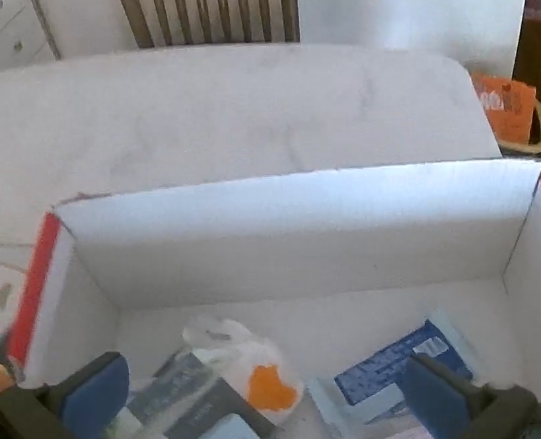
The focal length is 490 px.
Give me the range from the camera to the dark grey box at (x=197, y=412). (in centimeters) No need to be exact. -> 23
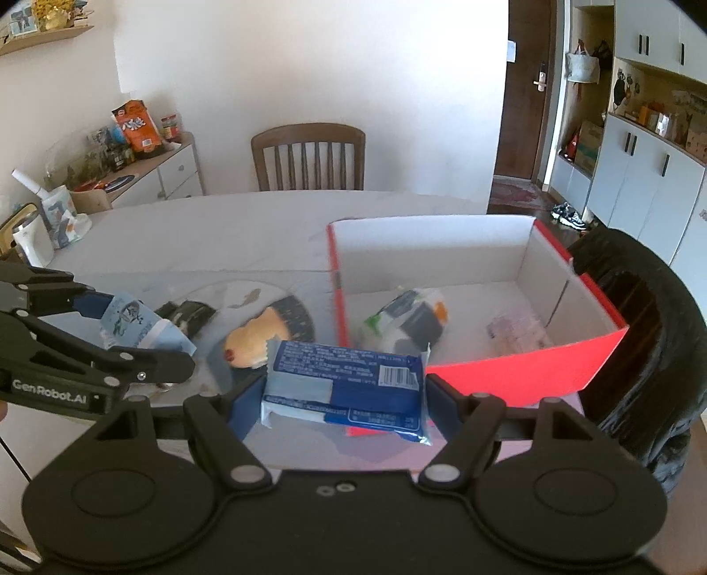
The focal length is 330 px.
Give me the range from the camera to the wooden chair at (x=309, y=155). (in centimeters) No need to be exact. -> 118
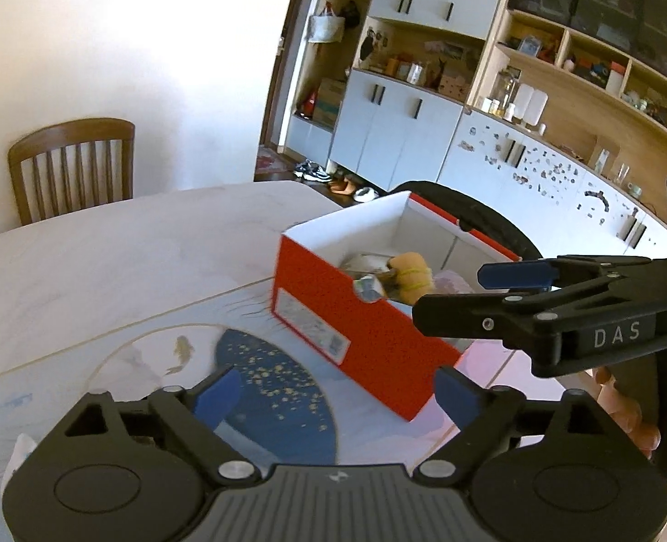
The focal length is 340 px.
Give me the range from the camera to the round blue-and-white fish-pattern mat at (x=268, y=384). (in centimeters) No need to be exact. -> 32
